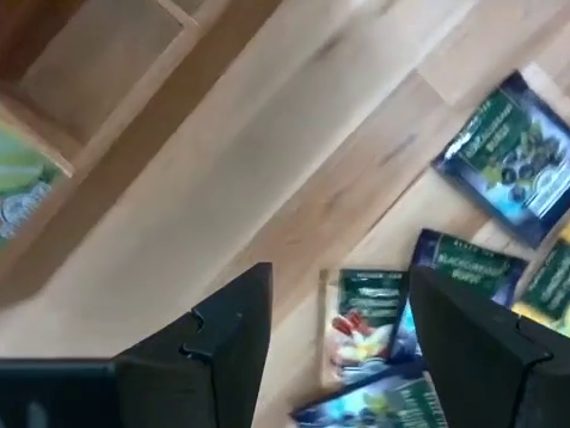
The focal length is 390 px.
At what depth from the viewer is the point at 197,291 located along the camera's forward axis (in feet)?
0.706

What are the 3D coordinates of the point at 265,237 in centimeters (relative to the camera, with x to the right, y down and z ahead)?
(-1.0, 1.3, 21.2)

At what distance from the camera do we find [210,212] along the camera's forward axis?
0.213 m

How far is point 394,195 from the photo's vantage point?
0.680 feet

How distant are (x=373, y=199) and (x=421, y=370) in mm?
97

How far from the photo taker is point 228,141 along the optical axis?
0.689 feet

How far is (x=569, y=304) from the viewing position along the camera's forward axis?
0.203m

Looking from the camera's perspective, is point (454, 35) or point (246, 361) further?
point (454, 35)

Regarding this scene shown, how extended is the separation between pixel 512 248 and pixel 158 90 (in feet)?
0.640

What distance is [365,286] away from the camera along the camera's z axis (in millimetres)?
209

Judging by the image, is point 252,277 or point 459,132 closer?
point 252,277

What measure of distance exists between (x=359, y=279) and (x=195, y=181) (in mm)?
103

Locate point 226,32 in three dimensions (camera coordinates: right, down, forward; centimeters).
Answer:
(-2.7, -8.4, 18.2)

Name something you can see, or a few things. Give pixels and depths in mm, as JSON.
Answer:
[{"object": "beige sachet", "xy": [361, 316], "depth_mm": 209}]

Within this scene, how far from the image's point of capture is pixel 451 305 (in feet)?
0.253

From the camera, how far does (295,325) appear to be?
21.3 cm

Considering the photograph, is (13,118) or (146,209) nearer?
(13,118)
